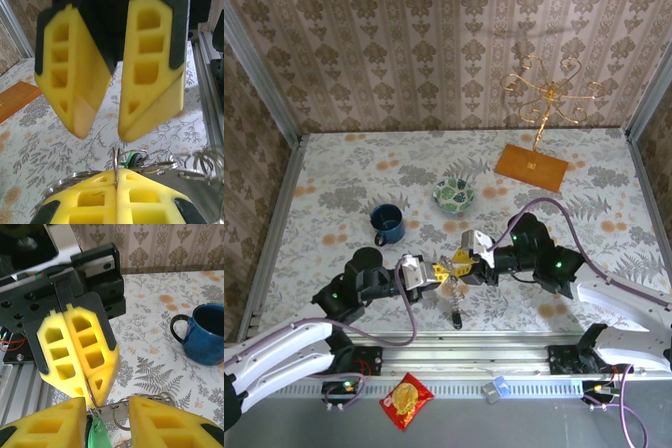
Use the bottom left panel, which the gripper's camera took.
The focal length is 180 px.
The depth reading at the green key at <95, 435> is 110 mm.
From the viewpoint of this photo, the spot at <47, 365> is 108 mm away.
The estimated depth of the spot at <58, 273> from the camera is 118 mm.
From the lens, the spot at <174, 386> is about 322 mm away.
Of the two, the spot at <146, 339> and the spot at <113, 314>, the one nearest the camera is the spot at <113, 314>.
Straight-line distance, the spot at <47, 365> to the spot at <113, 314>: 82 mm.
